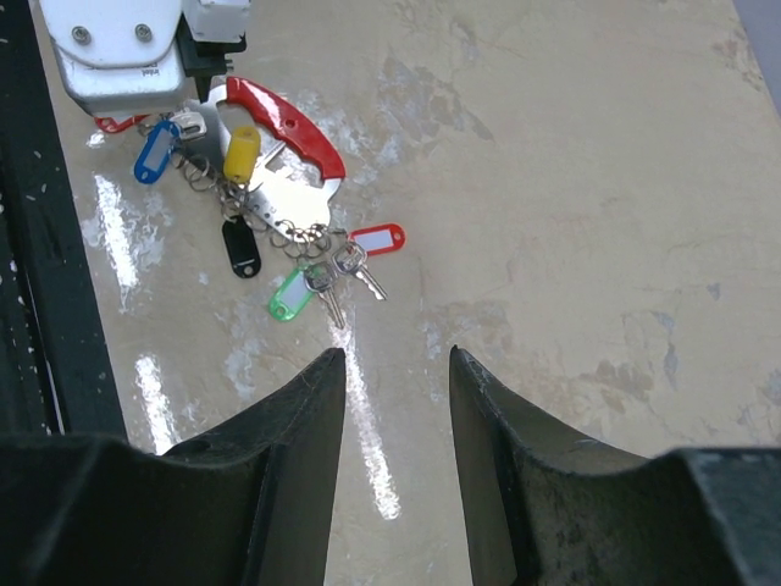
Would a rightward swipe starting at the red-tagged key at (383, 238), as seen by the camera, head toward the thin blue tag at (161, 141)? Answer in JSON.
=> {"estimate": "no"}
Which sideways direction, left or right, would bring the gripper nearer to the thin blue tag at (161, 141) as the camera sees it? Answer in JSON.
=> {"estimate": "left"}
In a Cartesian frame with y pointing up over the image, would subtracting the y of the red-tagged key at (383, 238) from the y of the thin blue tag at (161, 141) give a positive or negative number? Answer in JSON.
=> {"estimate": "positive"}
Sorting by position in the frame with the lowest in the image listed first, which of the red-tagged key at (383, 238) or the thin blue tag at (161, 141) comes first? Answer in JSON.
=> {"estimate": "the red-tagged key"}
